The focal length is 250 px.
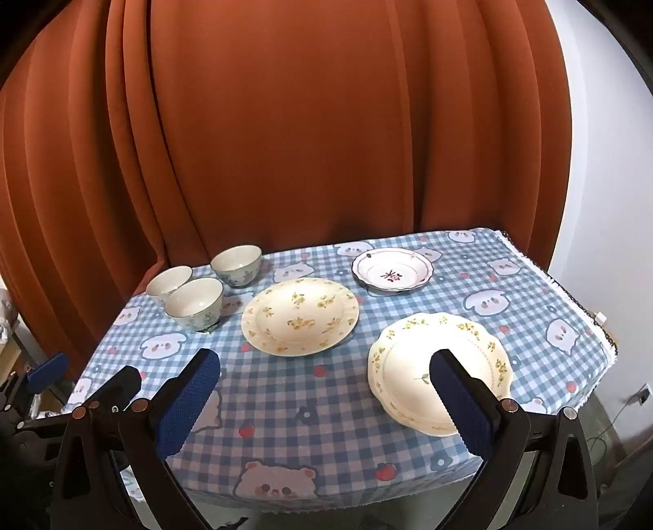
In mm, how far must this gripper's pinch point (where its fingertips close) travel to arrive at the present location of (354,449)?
211

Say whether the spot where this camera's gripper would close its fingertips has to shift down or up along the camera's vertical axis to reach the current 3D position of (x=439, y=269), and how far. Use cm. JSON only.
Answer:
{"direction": "up", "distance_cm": 6.1}

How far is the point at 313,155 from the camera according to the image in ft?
1.800

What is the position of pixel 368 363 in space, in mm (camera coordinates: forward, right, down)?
(322, 59, 112)

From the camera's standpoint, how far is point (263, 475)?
22.6 cm

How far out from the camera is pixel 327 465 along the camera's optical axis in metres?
0.236

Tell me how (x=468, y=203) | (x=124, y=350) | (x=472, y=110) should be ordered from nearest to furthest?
(x=124, y=350) → (x=472, y=110) → (x=468, y=203)

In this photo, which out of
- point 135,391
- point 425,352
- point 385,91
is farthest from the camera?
point 385,91

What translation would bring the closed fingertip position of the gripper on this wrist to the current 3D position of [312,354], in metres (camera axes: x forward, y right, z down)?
(0.260, -0.021, 0.083)

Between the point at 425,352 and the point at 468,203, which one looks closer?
the point at 425,352

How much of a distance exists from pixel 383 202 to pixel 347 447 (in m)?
0.577

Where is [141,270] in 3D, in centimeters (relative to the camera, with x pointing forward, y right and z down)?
(65.9, -59.3, -3.2)

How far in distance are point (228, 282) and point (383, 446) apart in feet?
1.477

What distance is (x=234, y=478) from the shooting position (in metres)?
0.221

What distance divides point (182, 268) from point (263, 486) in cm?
51.0

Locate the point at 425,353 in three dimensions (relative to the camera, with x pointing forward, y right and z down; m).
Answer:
(0.352, 0.153, 0.113)

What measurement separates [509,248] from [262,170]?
725mm

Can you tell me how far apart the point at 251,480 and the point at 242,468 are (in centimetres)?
2.0

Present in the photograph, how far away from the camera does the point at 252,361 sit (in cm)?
38.6

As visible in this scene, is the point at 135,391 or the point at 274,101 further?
the point at 274,101

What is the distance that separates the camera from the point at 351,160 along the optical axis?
562 millimetres

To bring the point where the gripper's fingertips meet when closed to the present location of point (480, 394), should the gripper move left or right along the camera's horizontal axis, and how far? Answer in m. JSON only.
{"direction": "right", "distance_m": 0.055}

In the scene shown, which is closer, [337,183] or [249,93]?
[249,93]

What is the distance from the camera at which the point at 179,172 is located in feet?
1.708

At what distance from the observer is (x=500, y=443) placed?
0.156 feet

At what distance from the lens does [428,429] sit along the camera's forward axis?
229mm

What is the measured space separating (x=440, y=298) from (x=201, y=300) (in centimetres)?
48.9
